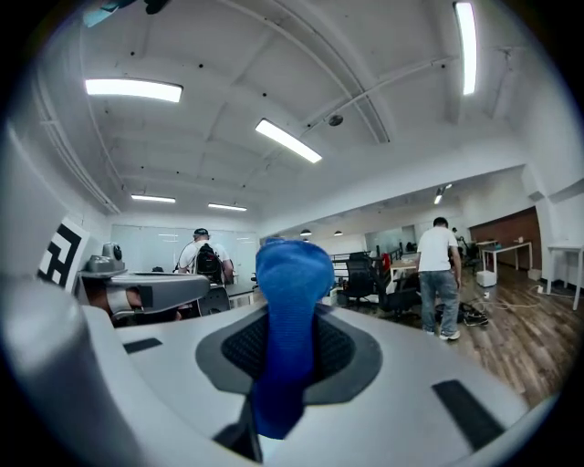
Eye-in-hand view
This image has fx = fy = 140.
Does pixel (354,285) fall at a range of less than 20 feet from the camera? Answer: Yep
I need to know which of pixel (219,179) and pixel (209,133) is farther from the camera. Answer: Pixel (219,179)
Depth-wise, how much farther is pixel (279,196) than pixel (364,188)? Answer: 7 feet
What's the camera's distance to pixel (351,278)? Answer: 9 feet
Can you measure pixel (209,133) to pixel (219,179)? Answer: 6 feet
